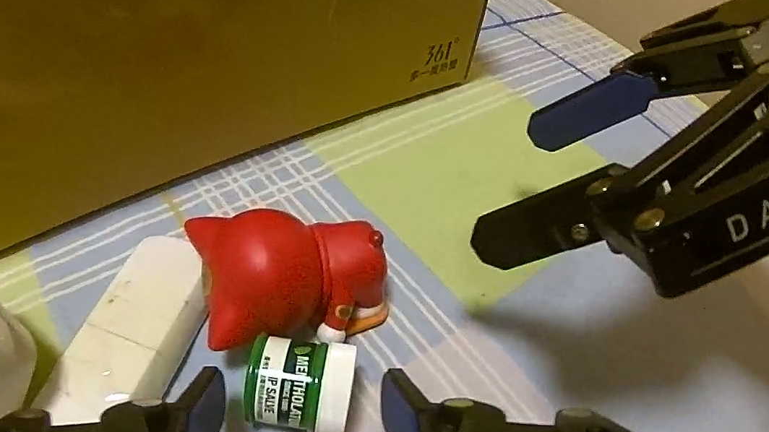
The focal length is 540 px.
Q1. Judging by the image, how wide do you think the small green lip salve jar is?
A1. ~3.2 centimetres.

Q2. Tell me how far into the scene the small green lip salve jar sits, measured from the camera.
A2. ~15.8 centimetres.

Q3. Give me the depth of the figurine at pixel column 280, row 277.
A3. ~17.6 centimetres.

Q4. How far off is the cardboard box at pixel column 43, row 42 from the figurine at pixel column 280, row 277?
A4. ~11.5 centimetres.

